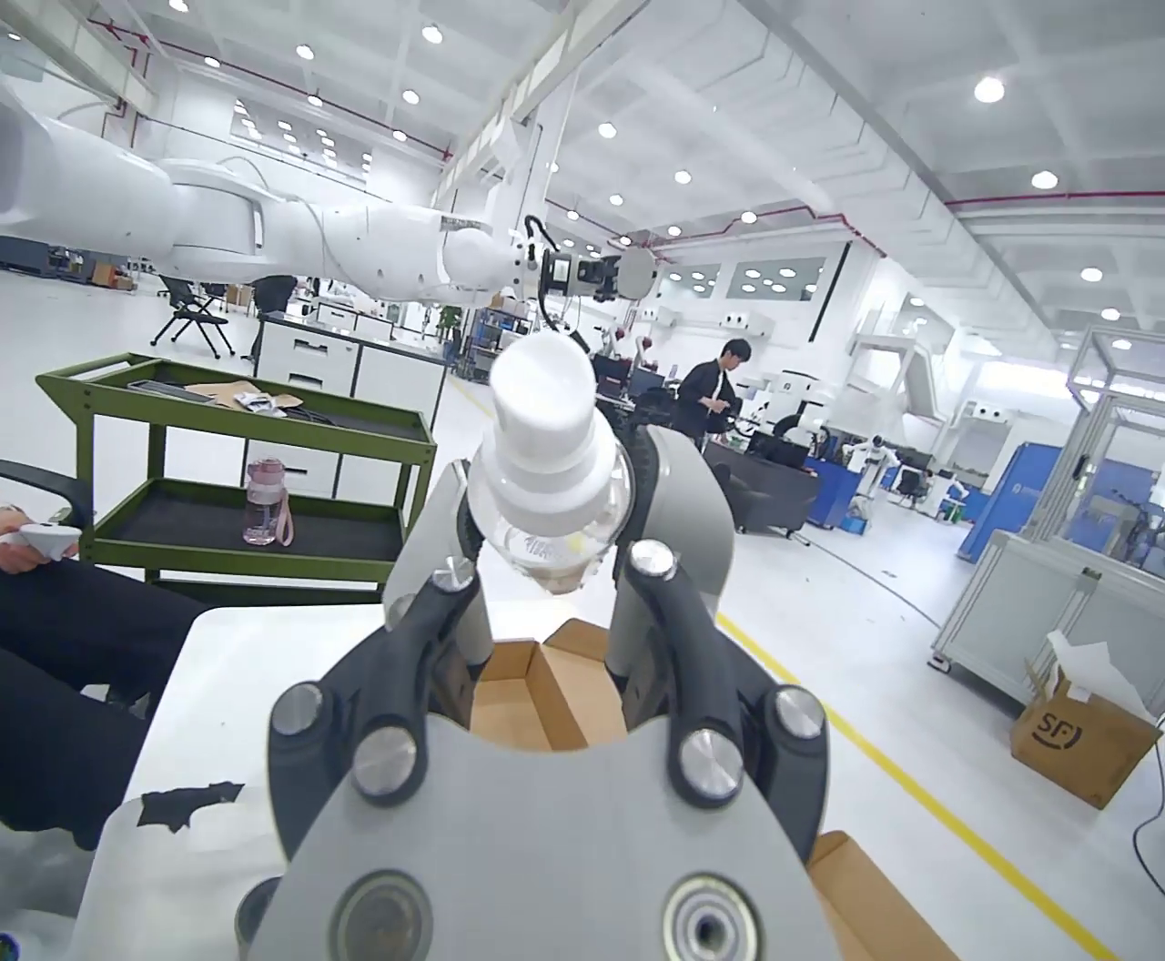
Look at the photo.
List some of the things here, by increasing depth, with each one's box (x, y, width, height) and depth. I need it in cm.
brown cardboard box: [471, 620, 486, 341]; 53.5 cm
green utility cart: [36, 354, 400, 252]; 96.0 cm
pink water bottle: [243, 459, 51, 87]; 101.8 cm
white cabinet: [258, 322, 100, 74]; 157.0 cm
white cabinet: [353, 349, 93, 81]; 174.9 cm
black office chair: [150, 277, 85, 83]; 350.9 cm
brown cardboard box: [92, 263, 24, 25]; 428.8 cm
black office chair: [894, 467, 33, 39]; 557.6 cm

